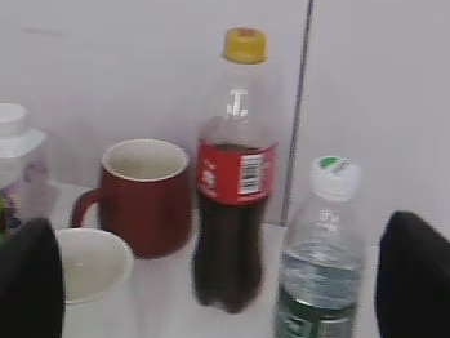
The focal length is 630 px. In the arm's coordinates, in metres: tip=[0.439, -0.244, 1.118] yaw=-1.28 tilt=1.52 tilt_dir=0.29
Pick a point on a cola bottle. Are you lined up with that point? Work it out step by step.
Cola bottle: at (235, 183)
Where the gripper would land if lowered straight down: below the image
Error right in the image ≈ 0.011 m
Error up in the image ≈ 0.268 m
Image right, in the arm's axes = (cos(yaw), sin(yaw)) = (cos(-1.28), sin(-1.28)) = (0.287, -0.958)
Image up, in the arm's axes = (-sin(yaw), cos(yaw)) = (0.958, 0.287)
Move = error right × image right + error up × image up = 0.011 × (0.287, -0.958) + 0.268 × (0.958, 0.287) = (0.260, 0.066) m
Goal = tip + move = (0.439, -0.244) + (0.260, 0.066) = (0.699, -0.178) m
Length of the move = √(0.260² + 0.066²) = 0.268 m
Lined up (within 0.02 m)? 0.268 ≥ 0.02, so no
